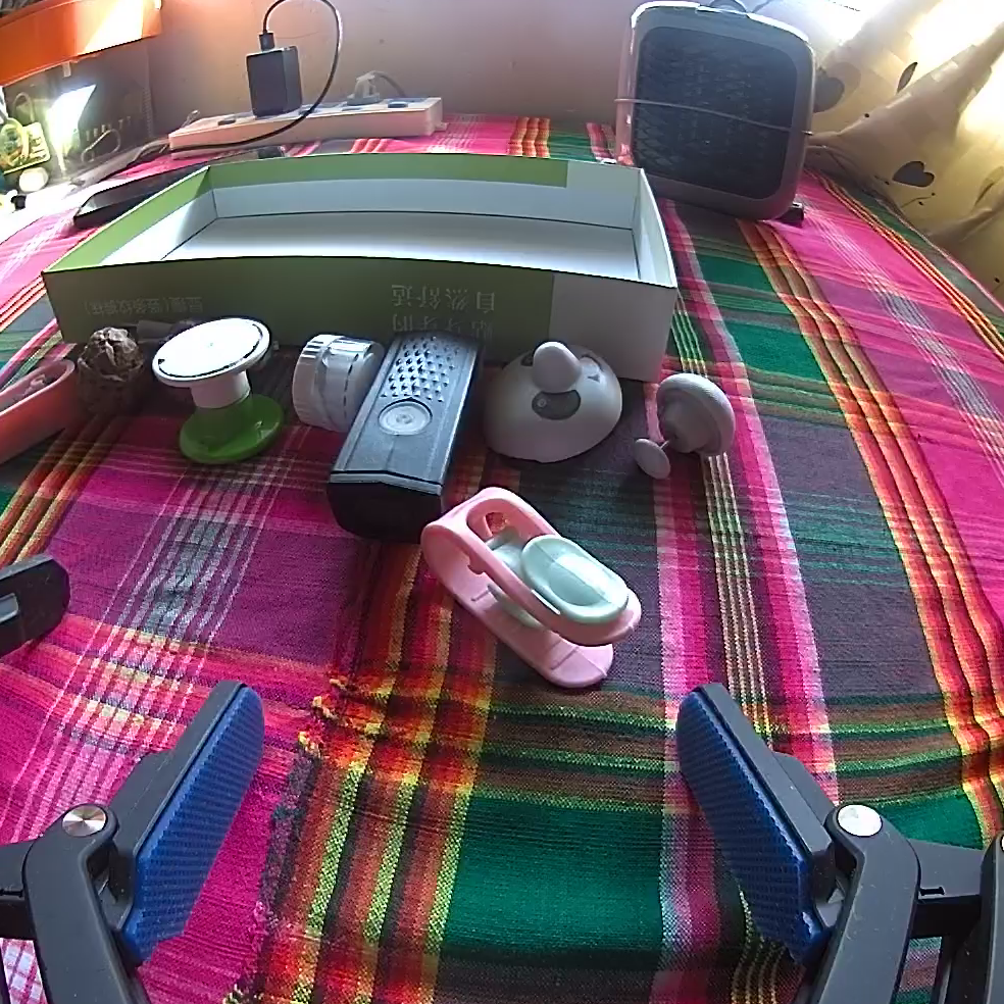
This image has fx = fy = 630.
**For a two-finger grasp, how wide is the black remote at [387, 481]?**
25 millimeters

**How far back from the lens is the plaid cloth?**
90 millimeters

**How far does the black remote at [387, 481] lie from the point of view of this shot?**
135 millimeters

